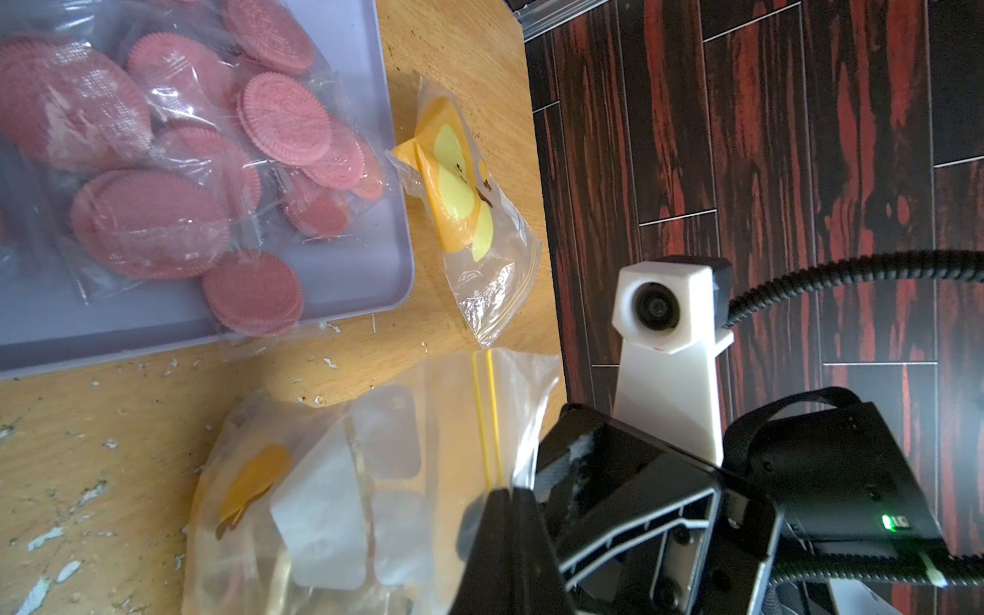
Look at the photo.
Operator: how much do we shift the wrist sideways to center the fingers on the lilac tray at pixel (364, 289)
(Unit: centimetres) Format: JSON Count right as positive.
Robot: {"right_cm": -11}
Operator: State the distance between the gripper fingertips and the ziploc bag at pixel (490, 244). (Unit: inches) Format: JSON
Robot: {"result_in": 9}
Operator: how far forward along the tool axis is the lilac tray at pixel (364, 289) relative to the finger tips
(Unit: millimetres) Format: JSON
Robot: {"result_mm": 178}
